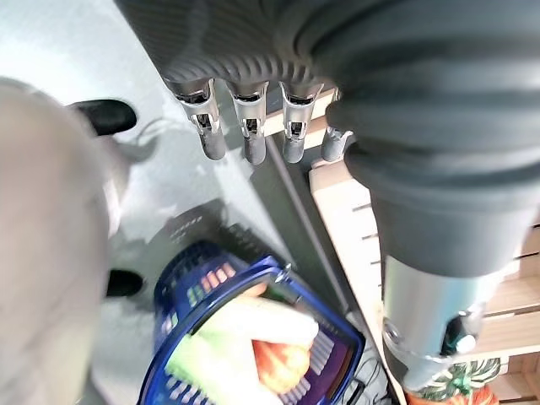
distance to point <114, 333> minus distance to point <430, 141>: 0.631 m
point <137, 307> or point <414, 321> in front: point <414, 321>
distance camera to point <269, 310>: 0.518 m
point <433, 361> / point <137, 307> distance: 0.746 m
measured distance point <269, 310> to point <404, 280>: 0.481 m
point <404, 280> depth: 0.069 m
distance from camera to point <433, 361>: 0.077 m
